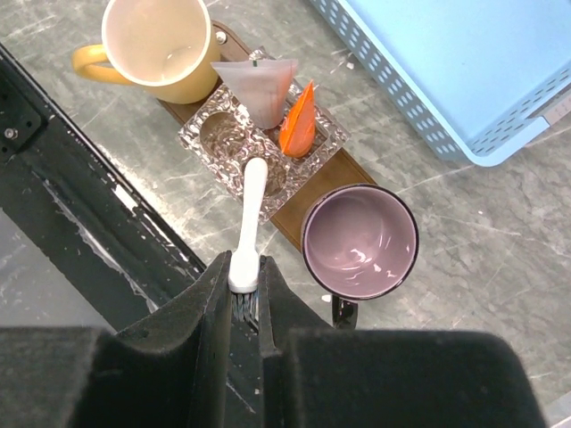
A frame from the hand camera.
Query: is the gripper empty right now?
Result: No, it's holding a white-handled brush.
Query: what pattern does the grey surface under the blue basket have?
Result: It has a mottled, marble-like pattern with lighter veins.
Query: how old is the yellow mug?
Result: Can't tell from a photo.
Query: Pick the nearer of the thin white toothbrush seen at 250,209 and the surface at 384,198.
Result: The thin white toothbrush seen at 250,209.
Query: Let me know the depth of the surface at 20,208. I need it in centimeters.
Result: About 40.9 centimetres.
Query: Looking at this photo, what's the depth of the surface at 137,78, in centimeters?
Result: About 29.4 centimetres.
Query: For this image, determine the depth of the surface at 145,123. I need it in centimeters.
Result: About 40.8 centimetres.
